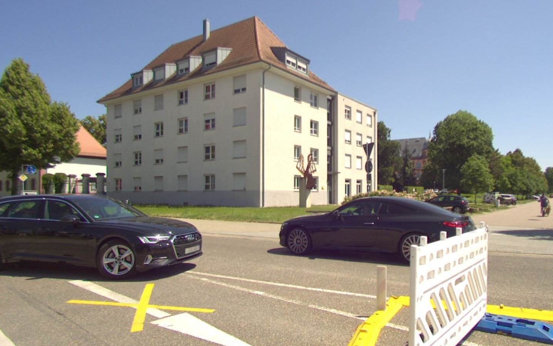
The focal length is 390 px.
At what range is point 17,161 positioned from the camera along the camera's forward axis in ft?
95.5

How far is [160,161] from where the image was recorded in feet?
131

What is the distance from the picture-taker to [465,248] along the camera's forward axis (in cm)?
707

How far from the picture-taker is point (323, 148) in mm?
39214

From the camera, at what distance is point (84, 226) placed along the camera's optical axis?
679cm

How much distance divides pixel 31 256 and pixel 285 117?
2825cm

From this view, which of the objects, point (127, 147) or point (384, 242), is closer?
point (384, 242)

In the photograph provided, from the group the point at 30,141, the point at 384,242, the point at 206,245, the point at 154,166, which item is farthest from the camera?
the point at 154,166

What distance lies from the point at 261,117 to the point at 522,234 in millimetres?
26367

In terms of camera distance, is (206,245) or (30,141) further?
(30,141)

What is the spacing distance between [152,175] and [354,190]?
22.1 m

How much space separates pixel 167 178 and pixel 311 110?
15.6 meters

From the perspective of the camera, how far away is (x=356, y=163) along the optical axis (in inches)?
1766

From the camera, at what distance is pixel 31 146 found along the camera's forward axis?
2903 cm

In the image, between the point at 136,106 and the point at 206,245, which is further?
the point at 136,106

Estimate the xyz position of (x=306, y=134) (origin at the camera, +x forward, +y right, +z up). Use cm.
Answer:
(3682, 293, 356)

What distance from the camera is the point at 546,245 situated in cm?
649

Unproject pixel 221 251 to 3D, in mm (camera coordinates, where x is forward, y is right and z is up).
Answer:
(10178, -1438, -2009)

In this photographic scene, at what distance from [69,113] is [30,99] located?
256 centimetres

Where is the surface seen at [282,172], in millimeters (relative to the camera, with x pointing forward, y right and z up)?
(33645, 586, 32)

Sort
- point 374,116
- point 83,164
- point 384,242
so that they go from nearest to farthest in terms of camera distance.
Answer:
point 384,242
point 374,116
point 83,164

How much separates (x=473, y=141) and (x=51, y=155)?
70.9 m

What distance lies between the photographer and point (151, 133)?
40992 mm
